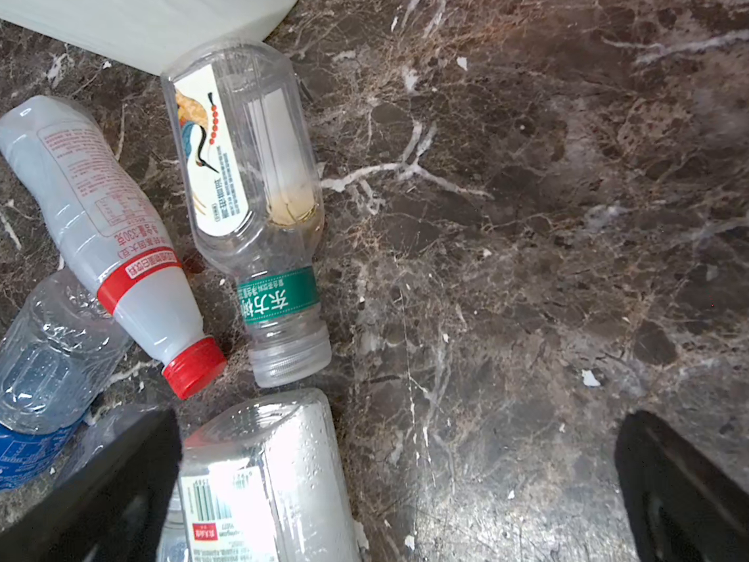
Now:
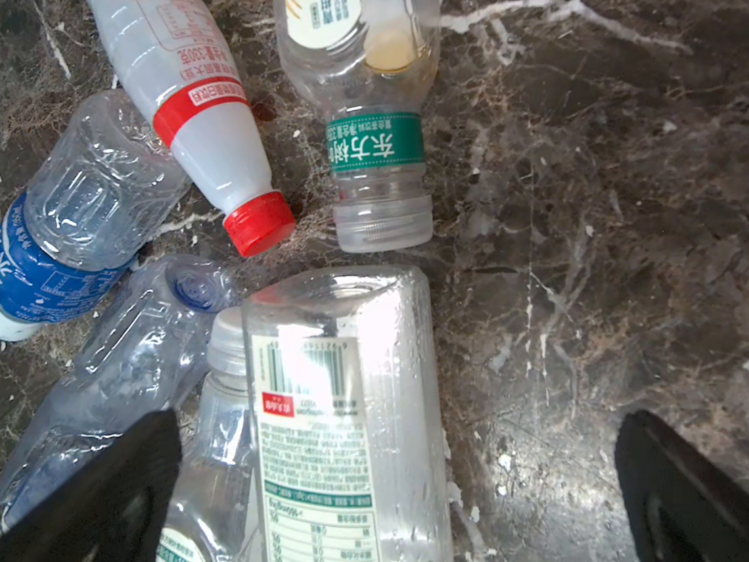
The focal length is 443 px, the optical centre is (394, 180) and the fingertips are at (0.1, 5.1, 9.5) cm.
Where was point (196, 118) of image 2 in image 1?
[134, 288]
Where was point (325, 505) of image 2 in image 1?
out of view
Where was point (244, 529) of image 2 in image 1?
out of view
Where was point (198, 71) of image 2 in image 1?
[133, 248]
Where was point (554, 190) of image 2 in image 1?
[418, 309]
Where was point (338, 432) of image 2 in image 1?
[252, 546]
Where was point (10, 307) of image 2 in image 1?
out of view
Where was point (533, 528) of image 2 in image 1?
out of view
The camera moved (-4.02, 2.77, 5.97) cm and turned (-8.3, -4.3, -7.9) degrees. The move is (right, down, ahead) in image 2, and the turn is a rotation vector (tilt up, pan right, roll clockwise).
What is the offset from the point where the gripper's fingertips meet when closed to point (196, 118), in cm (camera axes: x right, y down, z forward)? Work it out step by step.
Same point in image 1: (134, 288)
Lens distortion: small, but non-square pixels can throw off triangulation
Depth: about 20.6 cm
Right of the camera: about -9.2 cm
Down from the camera: about -2.7 cm
Offset = (right, down, depth) - fingertips = (-9.2, -2.7, 20.6) - (0.1, 5.1, 9.5) = (-9.3, -7.8, 11.1) cm
Would closing now pinch that exact spot? no
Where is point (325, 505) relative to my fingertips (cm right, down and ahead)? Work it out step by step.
Same point in image 1: out of view, so can't triangulate
Depth: about 13.3 cm
Right of the camera: about -2.1 cm
Down from the camera: about 9.1 cm
Offset = (right, down, depth) - fingertips = (-2.1, 9.1, 13.3) - (0.1, 5.1, 9.5) = (-2.2, 4.0, 3.8) cm
Would closing now pinch that exact spot? no
